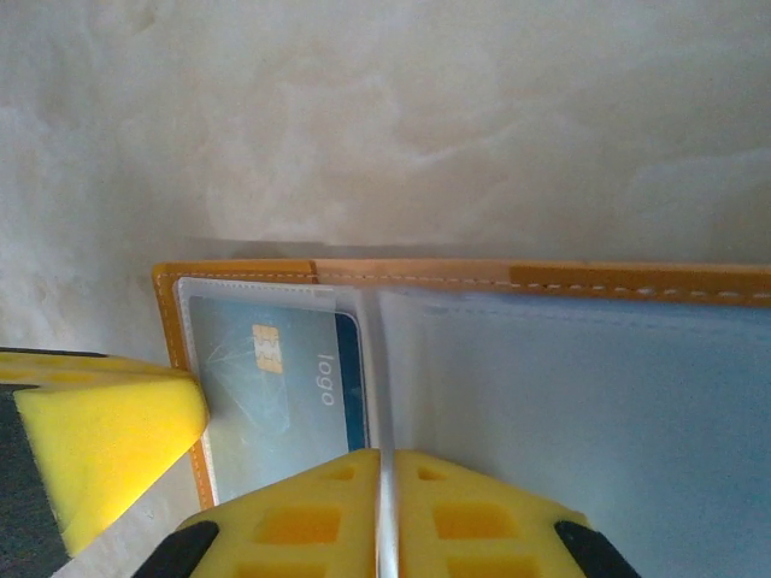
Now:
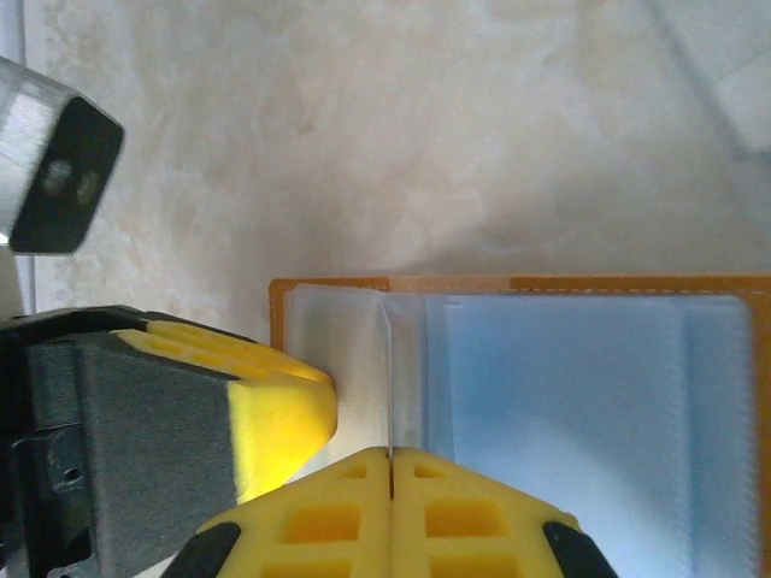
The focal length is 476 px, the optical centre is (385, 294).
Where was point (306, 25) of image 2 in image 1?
out of view
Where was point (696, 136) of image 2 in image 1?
out of view
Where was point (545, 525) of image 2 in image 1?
on the gripper
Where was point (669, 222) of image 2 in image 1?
[677, 83]
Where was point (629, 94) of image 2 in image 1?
out of view
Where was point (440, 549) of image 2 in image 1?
on the gripper
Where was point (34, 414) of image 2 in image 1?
out of view
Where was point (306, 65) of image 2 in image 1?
out of view
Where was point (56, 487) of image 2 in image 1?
out of view
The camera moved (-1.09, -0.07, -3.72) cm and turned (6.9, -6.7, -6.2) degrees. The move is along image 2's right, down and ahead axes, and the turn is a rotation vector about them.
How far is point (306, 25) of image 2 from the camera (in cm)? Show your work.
In image 1: out of view, so can't triangulate
Estimated depth: about 16.9 cm
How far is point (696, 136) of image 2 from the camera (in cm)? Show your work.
In image 1: out of view, so can't triangulate
Estimated depth: about 8.9 cm
